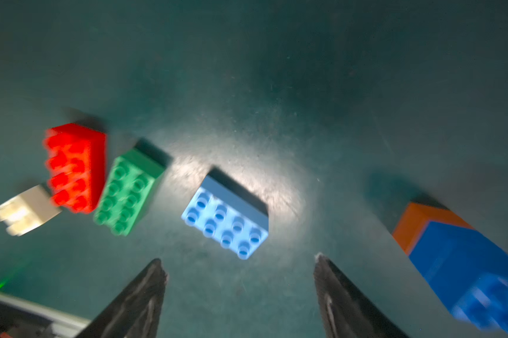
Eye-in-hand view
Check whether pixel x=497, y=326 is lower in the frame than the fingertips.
Yes.
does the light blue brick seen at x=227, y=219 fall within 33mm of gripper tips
No.
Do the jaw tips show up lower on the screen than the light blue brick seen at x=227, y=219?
Yes.
